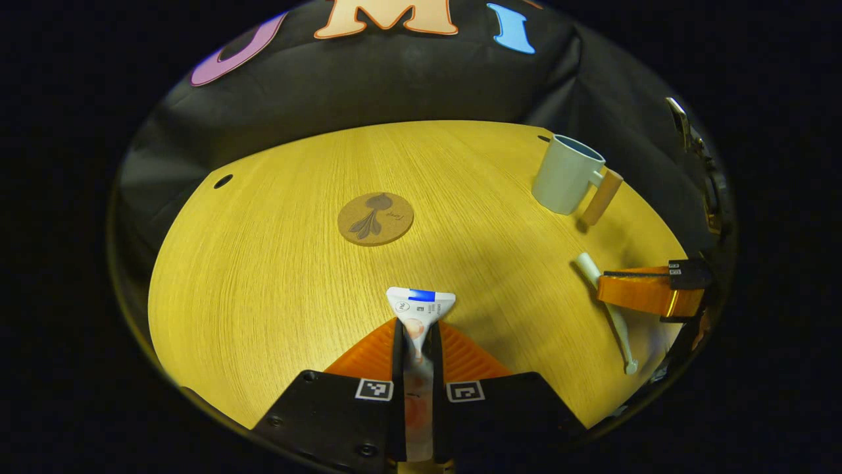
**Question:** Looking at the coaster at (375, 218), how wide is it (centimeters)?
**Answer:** The coaster at (375, 218): about 8.2 cm.

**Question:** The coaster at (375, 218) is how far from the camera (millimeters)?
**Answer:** The coaster at (375, 218) sits about 219 mm away.

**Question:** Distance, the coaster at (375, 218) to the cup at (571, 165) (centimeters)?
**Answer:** 23.0 cm

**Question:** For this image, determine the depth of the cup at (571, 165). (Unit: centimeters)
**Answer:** 17.6 cm.

